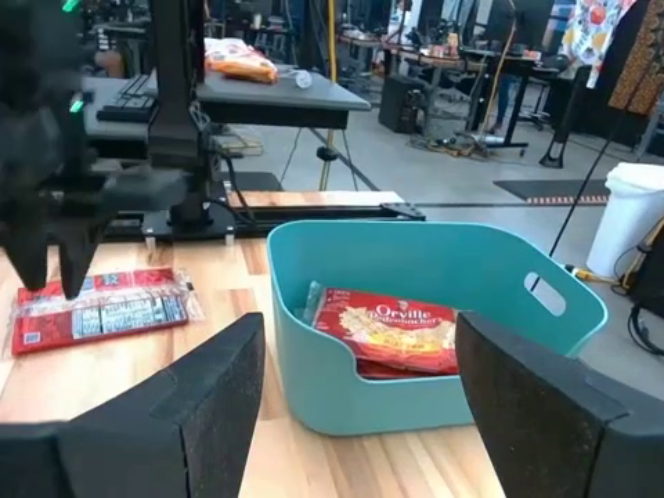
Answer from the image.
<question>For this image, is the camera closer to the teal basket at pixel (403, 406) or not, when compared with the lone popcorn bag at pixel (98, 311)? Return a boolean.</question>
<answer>True</answer>
